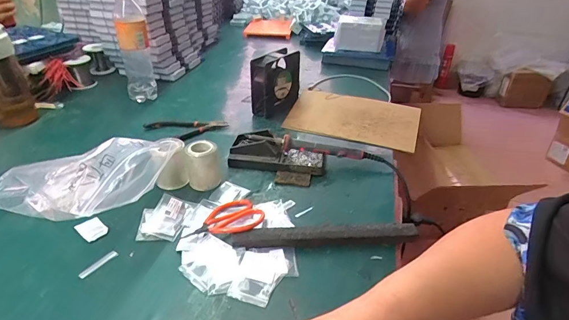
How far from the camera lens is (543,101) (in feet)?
7.337

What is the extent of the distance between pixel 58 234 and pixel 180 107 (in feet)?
1.294

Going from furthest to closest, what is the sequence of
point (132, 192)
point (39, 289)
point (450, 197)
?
point (450, 197), point (132, 192), point (39, 289)

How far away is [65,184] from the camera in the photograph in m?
0.427

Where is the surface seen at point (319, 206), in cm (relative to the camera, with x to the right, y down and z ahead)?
(5.2, 6.8, 53.4)

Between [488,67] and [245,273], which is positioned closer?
[245,273]

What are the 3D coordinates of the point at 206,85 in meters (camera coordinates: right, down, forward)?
(-0.204, -0.196, 0.953)

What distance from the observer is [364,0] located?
1304 millimetres

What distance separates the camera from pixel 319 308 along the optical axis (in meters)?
0.402

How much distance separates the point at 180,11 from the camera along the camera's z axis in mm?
948

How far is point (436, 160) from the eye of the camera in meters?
1.499

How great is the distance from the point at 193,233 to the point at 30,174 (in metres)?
0.223

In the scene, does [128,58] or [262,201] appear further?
[128,58]

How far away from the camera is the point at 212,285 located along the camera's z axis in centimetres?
41.7

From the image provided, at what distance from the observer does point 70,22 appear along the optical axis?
1.047 metres

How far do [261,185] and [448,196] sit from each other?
0.922m

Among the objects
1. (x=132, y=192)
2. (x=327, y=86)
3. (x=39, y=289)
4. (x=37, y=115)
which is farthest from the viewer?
(x=327, y=86)

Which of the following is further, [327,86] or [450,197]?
[450,197]

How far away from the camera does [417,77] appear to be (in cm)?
184.9

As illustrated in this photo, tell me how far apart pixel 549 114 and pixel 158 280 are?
2515mm

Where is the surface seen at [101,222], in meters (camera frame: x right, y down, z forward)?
(-0.248, 0.086, 0.492)

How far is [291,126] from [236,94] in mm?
202

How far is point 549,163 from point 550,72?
0.667 metres
